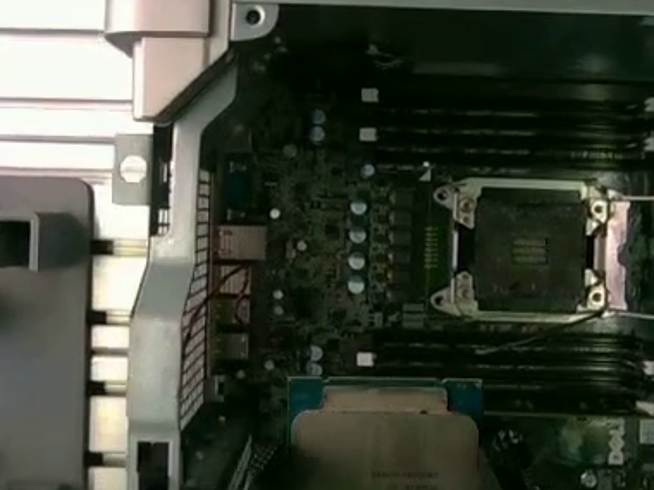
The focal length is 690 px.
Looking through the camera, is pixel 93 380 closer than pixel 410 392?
No

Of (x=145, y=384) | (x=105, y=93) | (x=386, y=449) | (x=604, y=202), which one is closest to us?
(x=386, y=449)

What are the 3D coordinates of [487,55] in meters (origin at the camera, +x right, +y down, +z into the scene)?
(0.075, -0.089, 0.312)

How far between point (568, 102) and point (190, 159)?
0.22m

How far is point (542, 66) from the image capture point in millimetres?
326

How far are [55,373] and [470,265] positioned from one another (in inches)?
9.27

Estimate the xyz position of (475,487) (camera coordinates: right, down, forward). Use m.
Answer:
(0.034, 0.055, 0.156)

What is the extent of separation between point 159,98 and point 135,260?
186mm

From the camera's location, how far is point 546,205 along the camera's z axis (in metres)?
0.36

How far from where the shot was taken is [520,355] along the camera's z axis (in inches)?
14.26

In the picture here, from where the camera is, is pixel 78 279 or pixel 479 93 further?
pixel 78 279

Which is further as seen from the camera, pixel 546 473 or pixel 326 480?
pixel 546 473

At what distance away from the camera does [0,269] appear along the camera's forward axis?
15.06 inches

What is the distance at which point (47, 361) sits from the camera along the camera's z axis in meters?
0.39

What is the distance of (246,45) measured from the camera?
0.22 metres

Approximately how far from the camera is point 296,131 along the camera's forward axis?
1.191ft

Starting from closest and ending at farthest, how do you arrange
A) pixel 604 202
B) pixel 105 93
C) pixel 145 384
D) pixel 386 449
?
pixel 386 449 < pixel 145 384 < pixel 604 202 < pixel 105 93

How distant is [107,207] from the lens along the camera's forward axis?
1.265 ft

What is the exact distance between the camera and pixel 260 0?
213 millimetres

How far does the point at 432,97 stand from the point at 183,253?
185mm

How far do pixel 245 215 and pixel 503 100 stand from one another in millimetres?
150

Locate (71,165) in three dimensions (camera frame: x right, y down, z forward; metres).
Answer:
(-0.144, -0.045, 0.385)

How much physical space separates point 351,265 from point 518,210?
93 millimetres
